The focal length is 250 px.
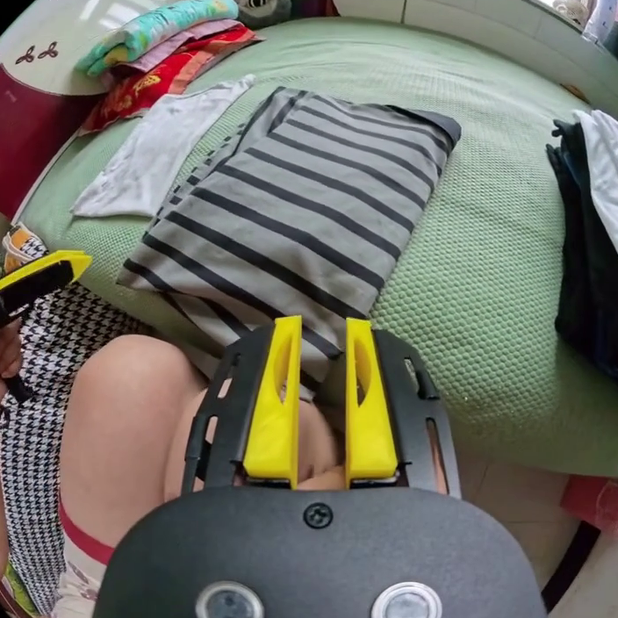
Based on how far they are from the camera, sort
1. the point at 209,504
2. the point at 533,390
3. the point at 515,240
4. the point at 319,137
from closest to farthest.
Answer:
the point at 209,504 < the point at 533,390 < the point at 515,240 < the point at 319,137

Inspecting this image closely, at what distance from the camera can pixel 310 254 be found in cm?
21.3

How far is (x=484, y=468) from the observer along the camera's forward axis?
486 mm

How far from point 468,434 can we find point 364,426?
8.16 inches

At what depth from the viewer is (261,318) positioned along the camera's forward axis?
21.7 cm

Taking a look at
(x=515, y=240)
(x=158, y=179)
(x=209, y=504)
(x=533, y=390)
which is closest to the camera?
(x=209, y=504)

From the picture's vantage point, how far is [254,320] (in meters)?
0.221

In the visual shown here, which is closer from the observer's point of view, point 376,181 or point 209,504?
point 209,504

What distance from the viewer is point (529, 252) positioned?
19.9 centimetres

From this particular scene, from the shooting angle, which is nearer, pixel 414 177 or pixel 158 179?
pixel 414 177

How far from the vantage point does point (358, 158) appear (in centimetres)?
23.6

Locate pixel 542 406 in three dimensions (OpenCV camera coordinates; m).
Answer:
(0.223, 0.090, 0.156)

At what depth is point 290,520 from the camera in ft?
0.133

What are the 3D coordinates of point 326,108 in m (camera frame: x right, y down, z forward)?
(0.019, -0.268, 0.268)

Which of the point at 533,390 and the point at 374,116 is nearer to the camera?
the point at 533,390

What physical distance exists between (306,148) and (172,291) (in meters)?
0.210

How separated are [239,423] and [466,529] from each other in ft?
0.225

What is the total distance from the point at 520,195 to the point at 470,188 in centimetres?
7.5

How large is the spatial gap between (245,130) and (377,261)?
246mm

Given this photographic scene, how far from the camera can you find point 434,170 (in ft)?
0.755

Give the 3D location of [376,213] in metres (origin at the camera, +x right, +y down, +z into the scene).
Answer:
(0.062, -0.091, 0.218)

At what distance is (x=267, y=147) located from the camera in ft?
0.810

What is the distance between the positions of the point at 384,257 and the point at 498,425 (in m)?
0.198
